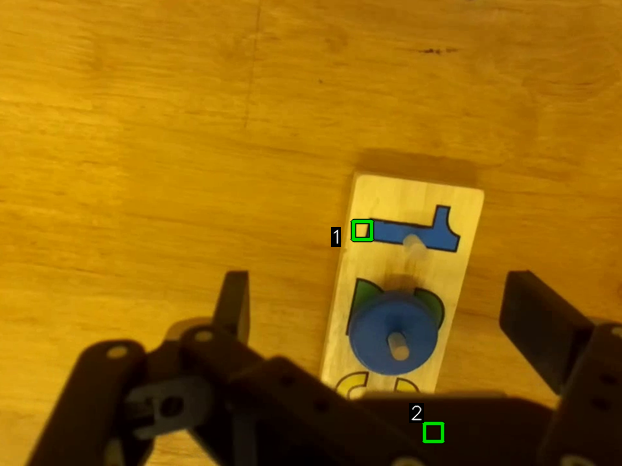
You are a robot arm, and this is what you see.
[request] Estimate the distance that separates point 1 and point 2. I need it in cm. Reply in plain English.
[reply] Point 2 lies at a distance from point 1 of about 12.7 cm.
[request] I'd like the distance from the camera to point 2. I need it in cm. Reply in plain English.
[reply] The camera's distance to point 2 comes out to 8.7 cm.
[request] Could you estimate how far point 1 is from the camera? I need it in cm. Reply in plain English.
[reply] Point 1 has a depth from the camera of 20.8 cm.
